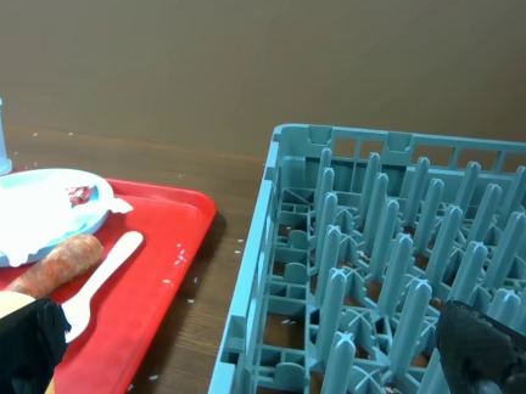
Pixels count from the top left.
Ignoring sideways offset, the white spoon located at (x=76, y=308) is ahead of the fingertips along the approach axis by 17.2 cm.
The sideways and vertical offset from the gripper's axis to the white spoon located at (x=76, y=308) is 14.2 cm left and 16.1 cm down.
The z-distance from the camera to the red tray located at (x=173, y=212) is 47.3 cm.
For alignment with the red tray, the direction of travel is left.
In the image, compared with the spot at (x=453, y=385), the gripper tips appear higher.
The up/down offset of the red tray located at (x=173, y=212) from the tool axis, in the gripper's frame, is 16.7 cm down.
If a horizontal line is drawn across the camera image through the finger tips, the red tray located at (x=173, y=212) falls above it.
